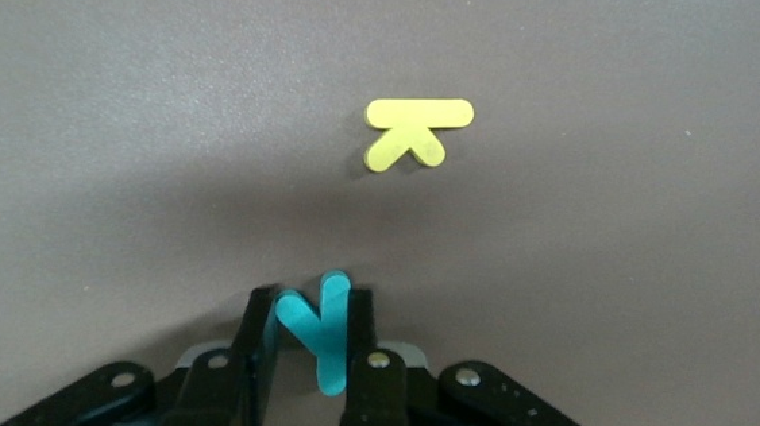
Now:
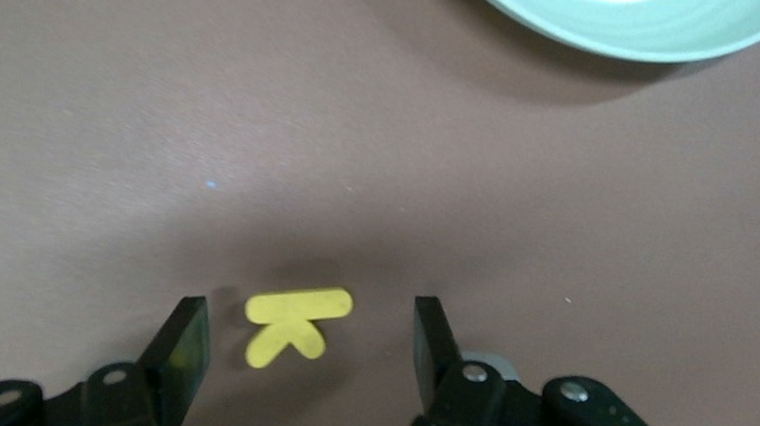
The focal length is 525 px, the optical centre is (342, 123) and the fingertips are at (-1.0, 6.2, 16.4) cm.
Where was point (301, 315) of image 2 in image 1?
[423, 122]
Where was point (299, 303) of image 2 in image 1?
[421, 110]
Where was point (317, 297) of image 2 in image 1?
[440, 104]
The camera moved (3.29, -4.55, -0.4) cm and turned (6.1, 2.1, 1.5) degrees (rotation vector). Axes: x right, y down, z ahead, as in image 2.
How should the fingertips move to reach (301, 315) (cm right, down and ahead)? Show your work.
In image 1: (423, 122)
Lens distortion: small
With the camera's turn undone = (423, 122) rotated by (-6.1, -2.1, -1.5) degrees = (404, 176)
Shift in y = 176 - 315 = -139 px
Pixels from centre = 176 - 123 = 53 px
Depth = (focal length * move down - pixels from centre * move ahead) / shift = (525 * (-4.55) - 53 * (-0.4)) / (-139) = (-2388.75 - (-21.2)) / (-139) = -2367.55 / (-139) = 17.0 cm
Right of the camera = (x - centre x) * depth / focal length = (301 - 342) * 17.0 / 525 = -1.3 cm
Down from the camera = (y - centre y) * depth / focal length = (315 - 123) * 17.0 / 525 = 6.2 cm
From the fingertips = (right, down, depth) - fingertips = (-1.3, 6.2, 17.0) - (-1.0, 6.2, 16.4) = (-0.3, 0.0, 0.6) cm
Would the fingertips close on that exact spot? maybe
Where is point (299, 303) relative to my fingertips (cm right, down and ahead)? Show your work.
In image 1: (421, 110)
Lens distortion: small
With the camera's turn undone = (421, 110) rotated by (-6.1, -2.1, -1.5) degrees = (402, 164)
Shift in y = 164 - 303 = -139 px
Pixels from centre = 164 - 123 = 41 px
Depth = (focal length * move down - pixels from centre * move ahead) / shift = (525 * (-4.55) - 41 * (-0.4)) / (-139) = (-2388.75 - (-16.4)) / (-139) = -2372.35 / (-139) = 17.1 cm
Right of the camera = (x - centre x) * depth / focal length = (299 - 342) * 17.1 / 525 = -1.4 cm
Down from the camera = (y - centre y) * depth / focal length = (303 - 123) * 17.1 / 525 = 5.9 cm
From the fingertips = (right, down, depth) - fingertips = (-1.4, 5.9, 17.1) - (-1.0, 6.2, 16.4) = (-0.4, -0.3, 0.7) cm
Would the fingertips close on that exact spot? maybe
